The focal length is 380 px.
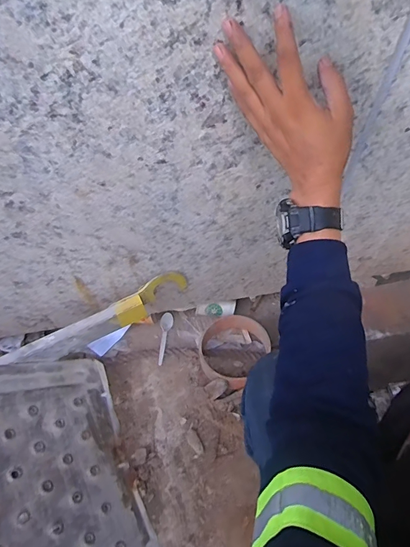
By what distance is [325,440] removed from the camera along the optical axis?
1.077 feet

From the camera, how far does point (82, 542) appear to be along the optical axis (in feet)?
1.783

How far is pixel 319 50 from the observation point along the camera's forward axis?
0.406 metres

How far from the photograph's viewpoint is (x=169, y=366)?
2.948 ft

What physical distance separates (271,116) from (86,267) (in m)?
0.428

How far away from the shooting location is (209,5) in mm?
351

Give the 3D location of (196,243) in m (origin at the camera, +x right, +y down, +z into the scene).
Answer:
(-0.015, -0.053, 0.670)

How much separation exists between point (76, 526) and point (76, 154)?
52.5cm

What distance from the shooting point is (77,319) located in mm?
834

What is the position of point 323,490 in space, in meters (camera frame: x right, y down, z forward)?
(0.087, 0.159, 0.281)

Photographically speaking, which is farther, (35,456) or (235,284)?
(235,284)

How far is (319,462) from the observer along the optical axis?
0.316m

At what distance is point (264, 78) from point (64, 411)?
23.84 inches

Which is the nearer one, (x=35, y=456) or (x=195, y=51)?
(x=195, y=51)

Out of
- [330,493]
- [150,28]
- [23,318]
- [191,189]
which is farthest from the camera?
[23,318]

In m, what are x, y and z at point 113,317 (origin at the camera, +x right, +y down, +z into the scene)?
(-0.169, 0.082, 0.704)

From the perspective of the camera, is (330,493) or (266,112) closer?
(330,493)

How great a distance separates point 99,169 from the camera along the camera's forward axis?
494 mm

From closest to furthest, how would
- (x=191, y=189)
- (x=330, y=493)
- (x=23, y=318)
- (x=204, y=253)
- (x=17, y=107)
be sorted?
1. (x=330, y=493)
2. (x=17, y=107)
3. (x=191, y=189)
4. (x=204, y=253)
5. (x=23, y=318)

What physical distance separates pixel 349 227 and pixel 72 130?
0.507 meters

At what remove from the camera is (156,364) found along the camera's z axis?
90.6 centimetres

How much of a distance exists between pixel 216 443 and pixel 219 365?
171 millimetres

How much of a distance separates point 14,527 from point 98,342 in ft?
1.562
